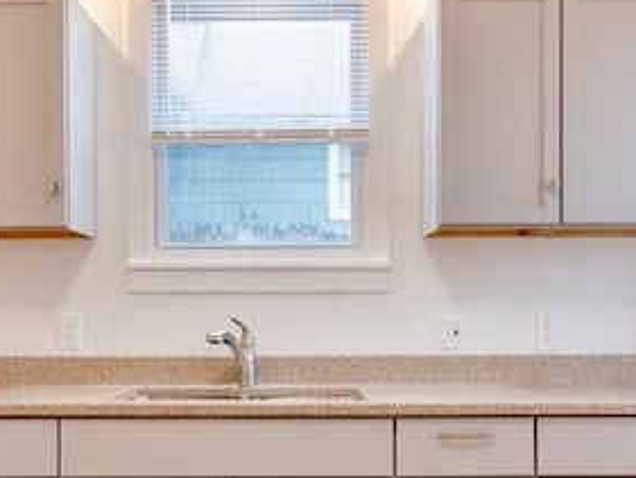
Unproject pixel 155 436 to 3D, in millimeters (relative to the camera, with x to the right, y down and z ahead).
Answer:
(-428, 522, 2268)

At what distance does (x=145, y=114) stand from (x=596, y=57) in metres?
1.45

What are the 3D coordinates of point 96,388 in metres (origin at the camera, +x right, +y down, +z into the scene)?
(-0.71, 0.49, 2.81)

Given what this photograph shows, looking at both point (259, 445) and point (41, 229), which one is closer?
point (259, 445)

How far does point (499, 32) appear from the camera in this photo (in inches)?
101

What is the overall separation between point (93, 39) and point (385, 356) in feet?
4.63

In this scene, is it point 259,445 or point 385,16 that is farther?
point 385,16

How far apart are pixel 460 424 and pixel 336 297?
770 mm

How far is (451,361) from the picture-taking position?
9.24 feet

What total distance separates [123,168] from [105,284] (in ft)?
1.27

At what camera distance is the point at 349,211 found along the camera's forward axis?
2.92 metres

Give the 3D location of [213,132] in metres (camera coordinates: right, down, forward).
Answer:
(-0.34, -0.35, 2.92)

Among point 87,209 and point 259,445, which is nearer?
point 259,445

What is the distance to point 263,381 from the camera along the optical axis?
110 inches

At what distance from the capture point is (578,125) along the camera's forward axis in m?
2.53

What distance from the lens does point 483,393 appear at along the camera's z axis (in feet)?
8.34

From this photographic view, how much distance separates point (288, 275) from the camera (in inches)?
113

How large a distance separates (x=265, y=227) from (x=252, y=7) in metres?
0.73

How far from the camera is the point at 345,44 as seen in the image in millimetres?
2951

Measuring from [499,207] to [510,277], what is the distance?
1.32ft

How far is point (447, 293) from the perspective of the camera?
2.86m
